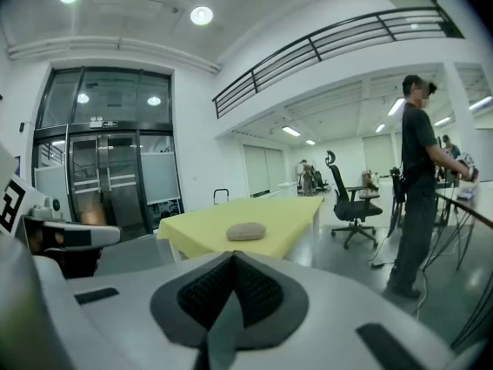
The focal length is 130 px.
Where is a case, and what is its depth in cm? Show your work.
Pixel: (246, 232)
Opposite edges: (226, 232), (266, 232)
Size in pixels = 266 − 226 = 40 px
True size ≈ 16.5 cm
Distance from the camera = focal length × true size / size in pixels = 130 × 16.5 / 40 = 53.6 cm
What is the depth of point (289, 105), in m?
2.73
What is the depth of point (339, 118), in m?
3.18
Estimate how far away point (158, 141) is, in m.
3.14
